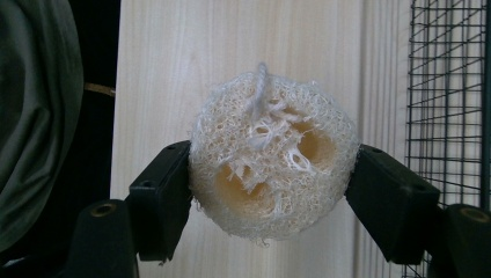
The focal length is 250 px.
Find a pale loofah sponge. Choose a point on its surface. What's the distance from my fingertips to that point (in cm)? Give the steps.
Where the fingertips would meet: pixel (265, 153), depth ≈ 11.2 cm
Pale loofah sponge: pixel (275, 143), depth ≈ 7.1 cm
Forward = object depth − fingertip depth = 7.1 − 11.2 = -4.1 cm
Right of the fingertips ≈ 0.0 cm
Down from the fingertips ≈ -0.5 cm
Total distance = √(forward² + right² + down²) = √((-4.1)² + 0.0² + (-0.5)²) = 4.1 cm
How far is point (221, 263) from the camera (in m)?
0.209
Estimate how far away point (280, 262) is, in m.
0.204
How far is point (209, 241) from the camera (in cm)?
21.0
